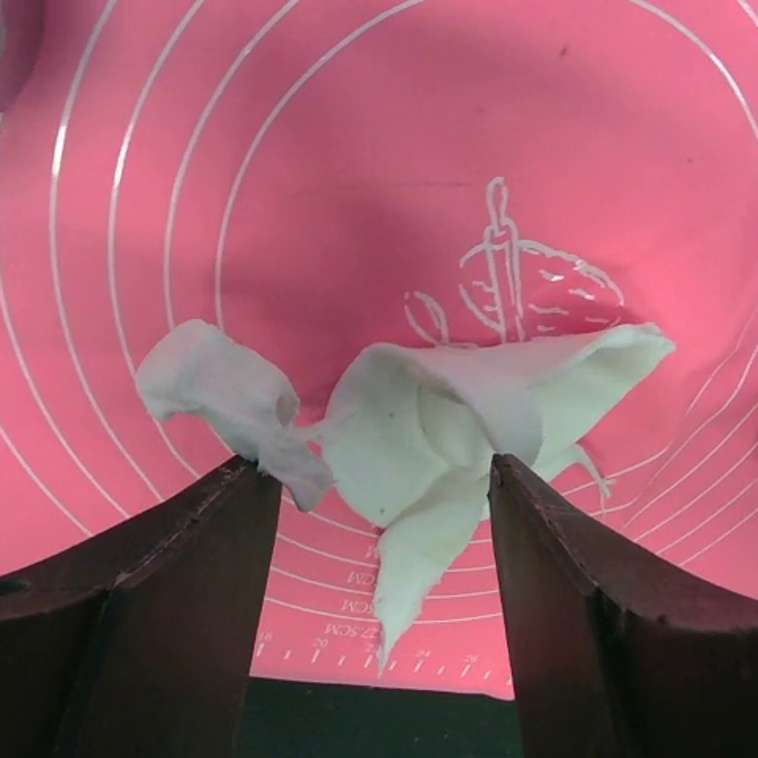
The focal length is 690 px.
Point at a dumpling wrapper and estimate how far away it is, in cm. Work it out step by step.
Location: (206, 378)
Endpoints: (151, 350), (317, 455)
Span in pixels = √((317 - 151)² + (455 - 350)²) = 196 px
Real span ≈ 3.7 cm
Depth = focal length · real span / span in pixels = 690 · 3.7 / 196 = 13.0 cm
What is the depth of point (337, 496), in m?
0.201
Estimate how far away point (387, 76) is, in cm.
14.5
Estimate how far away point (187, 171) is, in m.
0.148
